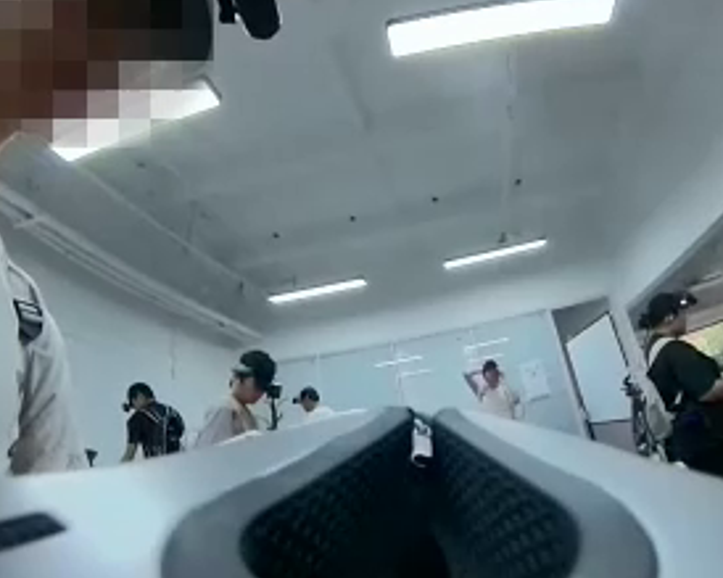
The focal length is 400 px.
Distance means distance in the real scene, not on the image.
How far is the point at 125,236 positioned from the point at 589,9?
4.583 meters

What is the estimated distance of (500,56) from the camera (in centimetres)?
263.1

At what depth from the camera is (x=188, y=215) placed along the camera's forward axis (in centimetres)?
454.7

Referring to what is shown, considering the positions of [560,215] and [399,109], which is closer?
[399,109]

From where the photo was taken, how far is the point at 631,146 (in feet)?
11.354

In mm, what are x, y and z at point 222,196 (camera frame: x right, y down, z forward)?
(-1537, -970, 4249)

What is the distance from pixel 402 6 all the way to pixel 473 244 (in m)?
4.014

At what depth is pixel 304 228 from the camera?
197.39 inches

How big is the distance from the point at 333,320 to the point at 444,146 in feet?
9.949

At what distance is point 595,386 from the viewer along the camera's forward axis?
10.863 feet

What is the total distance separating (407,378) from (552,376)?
1857mm

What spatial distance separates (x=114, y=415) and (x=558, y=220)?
19.268ft

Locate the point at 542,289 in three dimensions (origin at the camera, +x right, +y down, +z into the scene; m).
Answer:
(2.403, 0.056, 4.998)

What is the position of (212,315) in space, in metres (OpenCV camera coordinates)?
(-1.793, 0.345, 4.818)

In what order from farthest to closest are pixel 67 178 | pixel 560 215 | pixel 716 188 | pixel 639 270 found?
pixel 560 215
pixel 639 270
pixel 67 178
pixel 716 188

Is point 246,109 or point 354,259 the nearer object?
point 246,109

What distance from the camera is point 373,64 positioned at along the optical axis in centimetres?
271.6

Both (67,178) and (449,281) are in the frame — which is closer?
(67,178)

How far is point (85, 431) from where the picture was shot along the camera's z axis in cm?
338.5

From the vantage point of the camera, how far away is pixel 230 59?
259.2cm

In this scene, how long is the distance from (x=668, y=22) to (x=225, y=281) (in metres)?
5.998

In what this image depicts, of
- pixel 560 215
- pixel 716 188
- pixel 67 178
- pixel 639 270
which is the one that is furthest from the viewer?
pixel 560 215

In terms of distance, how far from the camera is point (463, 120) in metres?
3.325
